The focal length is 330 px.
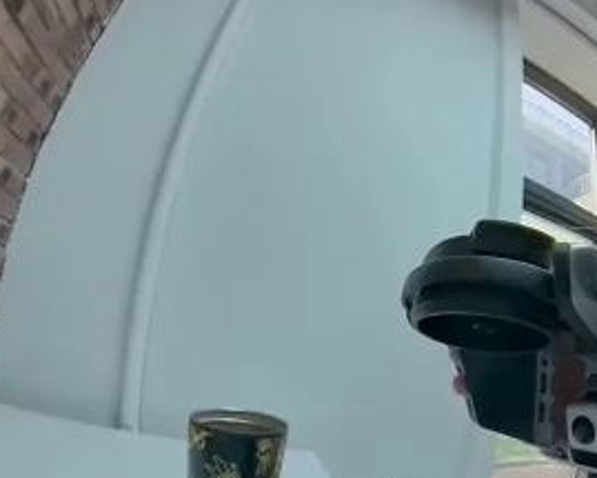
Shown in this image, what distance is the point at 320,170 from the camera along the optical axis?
2.892 ft

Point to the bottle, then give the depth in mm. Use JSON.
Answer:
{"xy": [236, 465], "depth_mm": 205}

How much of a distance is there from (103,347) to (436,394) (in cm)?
81.9

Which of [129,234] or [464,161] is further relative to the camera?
[464,161]

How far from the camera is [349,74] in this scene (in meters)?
0.98

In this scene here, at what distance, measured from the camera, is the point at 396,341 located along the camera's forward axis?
2.561 ft

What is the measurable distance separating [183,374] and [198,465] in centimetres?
55.0

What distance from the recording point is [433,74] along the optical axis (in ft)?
3.38

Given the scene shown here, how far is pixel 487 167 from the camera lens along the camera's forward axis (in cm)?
96.2

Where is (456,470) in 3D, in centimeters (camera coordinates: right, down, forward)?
(41.3, 62.3, 69.3)

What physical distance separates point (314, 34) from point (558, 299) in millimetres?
1107

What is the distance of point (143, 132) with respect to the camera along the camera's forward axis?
2.803 feet

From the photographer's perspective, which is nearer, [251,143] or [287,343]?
[287,343]

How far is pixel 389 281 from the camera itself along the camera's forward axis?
822 millimetres

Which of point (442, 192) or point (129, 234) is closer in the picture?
point (129, 234)

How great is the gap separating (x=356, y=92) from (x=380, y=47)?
216mm

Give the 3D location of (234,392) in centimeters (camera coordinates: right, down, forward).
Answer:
(-15.7, 33.6, 71.2)

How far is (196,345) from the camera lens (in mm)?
734
